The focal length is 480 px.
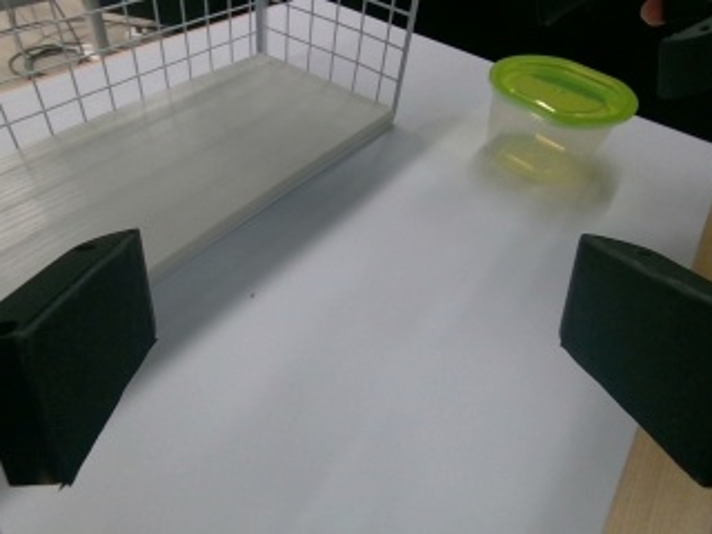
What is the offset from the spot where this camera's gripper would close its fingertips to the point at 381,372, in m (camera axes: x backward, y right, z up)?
(-0.132, 0.010, -0.051)

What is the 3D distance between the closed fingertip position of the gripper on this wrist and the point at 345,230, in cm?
20.5

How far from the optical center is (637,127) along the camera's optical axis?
0.473 meters

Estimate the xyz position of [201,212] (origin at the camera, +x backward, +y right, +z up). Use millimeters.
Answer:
(-285, -93, 33)

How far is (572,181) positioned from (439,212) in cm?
12.7

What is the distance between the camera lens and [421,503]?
20.2 cm

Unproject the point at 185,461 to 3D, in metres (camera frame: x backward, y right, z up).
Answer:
(-0.199, -0.072, -0.082)

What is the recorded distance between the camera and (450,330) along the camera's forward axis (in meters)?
0.269

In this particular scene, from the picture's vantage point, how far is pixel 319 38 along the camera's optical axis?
53.1 centimetres

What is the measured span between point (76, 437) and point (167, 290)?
202mm

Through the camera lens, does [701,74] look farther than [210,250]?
No

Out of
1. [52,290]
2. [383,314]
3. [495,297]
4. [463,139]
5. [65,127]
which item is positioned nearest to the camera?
[52,290]

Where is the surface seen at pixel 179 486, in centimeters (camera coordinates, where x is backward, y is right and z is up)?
(-19.2, -7.2, -9.0)

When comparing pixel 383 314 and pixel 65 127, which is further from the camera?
pixel 65 127

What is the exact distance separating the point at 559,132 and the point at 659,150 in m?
0.148

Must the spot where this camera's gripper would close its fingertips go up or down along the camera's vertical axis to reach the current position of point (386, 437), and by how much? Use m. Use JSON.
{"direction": "down", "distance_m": 0.075}

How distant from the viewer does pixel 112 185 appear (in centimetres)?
29.3

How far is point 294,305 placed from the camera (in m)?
0.266

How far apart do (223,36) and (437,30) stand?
12.82 inches

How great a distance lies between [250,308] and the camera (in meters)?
0.260

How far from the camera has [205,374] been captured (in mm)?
229

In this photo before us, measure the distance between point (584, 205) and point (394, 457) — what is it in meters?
0.254

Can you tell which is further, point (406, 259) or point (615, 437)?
point (406, 259)

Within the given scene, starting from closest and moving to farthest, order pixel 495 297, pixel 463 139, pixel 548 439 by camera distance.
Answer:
pixel 548 439
pixel 495 297
pixel 463 139

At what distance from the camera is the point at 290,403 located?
0.738 ft

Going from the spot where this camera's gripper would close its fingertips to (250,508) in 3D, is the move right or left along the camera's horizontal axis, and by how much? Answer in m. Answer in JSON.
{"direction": "left", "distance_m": 0.045}

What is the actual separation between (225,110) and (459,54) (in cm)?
30.2
